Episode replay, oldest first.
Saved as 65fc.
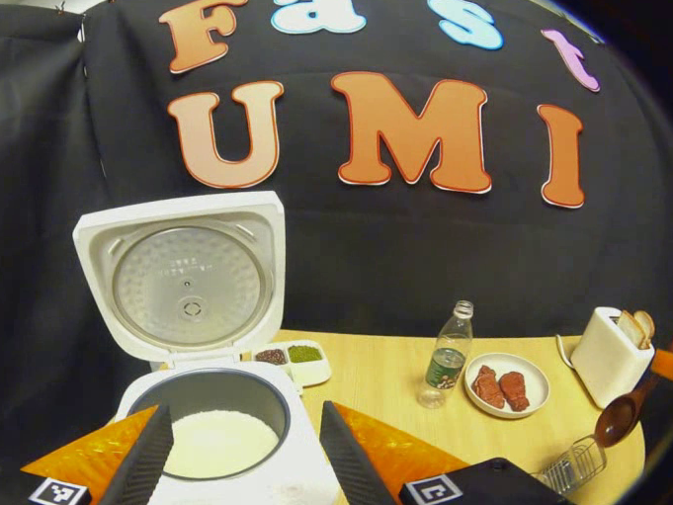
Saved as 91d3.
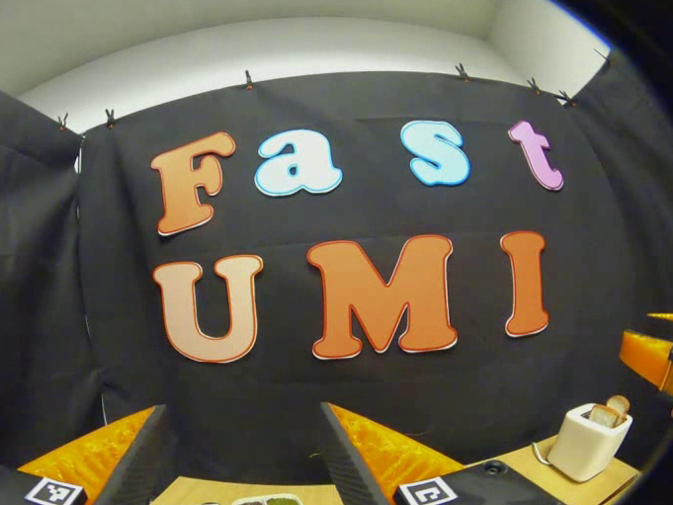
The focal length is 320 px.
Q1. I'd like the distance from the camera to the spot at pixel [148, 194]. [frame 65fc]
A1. ~0.835 metres

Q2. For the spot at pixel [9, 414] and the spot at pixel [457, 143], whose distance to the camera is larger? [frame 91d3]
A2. the spot at pixel [457, 143]

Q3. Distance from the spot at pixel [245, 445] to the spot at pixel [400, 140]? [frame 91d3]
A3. ~1.049 metres

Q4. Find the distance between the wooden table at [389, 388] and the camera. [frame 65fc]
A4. ~0.543 metres

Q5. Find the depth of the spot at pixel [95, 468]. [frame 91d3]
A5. ~0.055 metres

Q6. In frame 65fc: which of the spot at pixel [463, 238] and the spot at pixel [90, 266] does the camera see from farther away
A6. the spot at pixel [463, 238]

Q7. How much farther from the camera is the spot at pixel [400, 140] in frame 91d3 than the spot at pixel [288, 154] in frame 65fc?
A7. 0.130 metres

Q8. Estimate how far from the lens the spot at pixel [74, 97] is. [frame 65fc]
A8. ~0.624 metres

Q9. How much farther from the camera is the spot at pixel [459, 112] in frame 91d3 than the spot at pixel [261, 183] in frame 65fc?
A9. 0.148 metres

